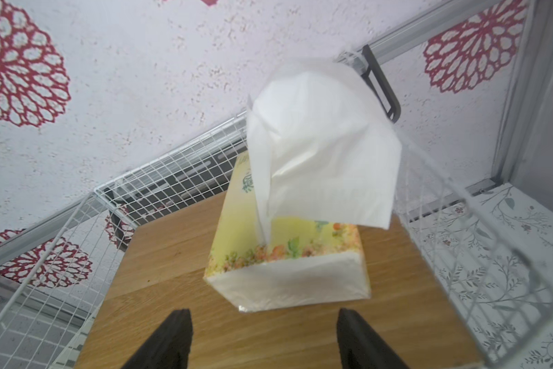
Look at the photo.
(1) What forward advance puts the fingertips level with the yellow-orange tissue pack at (x=308, y=268)?
Solution: 31 millimetres.
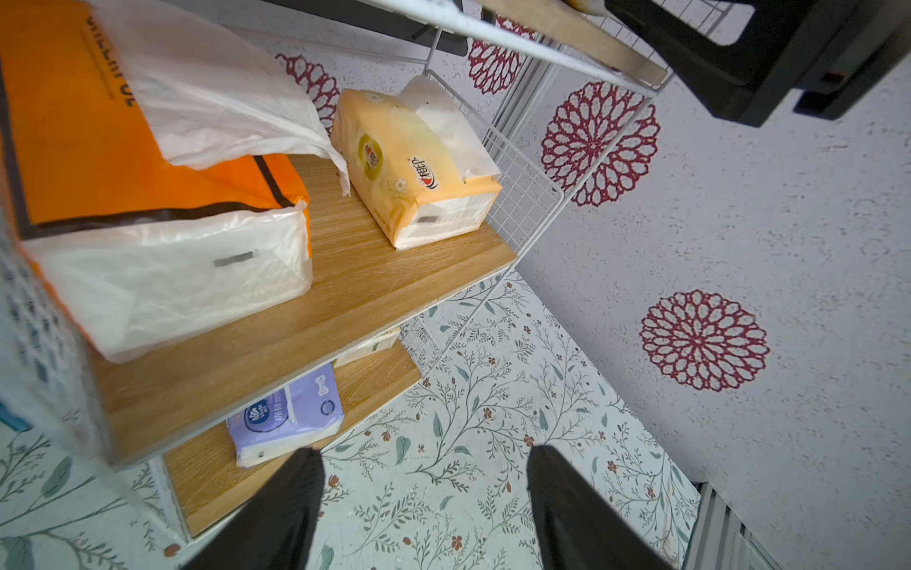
(2) What forward advance puts the fingertips level with the yellow-orange tissue pack at (x=422, y=169)?
Solution: 171 millimetres.
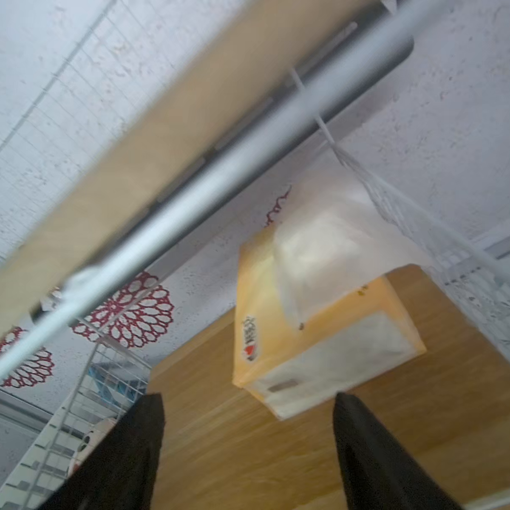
(3) What forward advance puts the fingertips level with the yellow-orange tissue pack at (x=294, y=364)?
Solution: 48 millimetres.
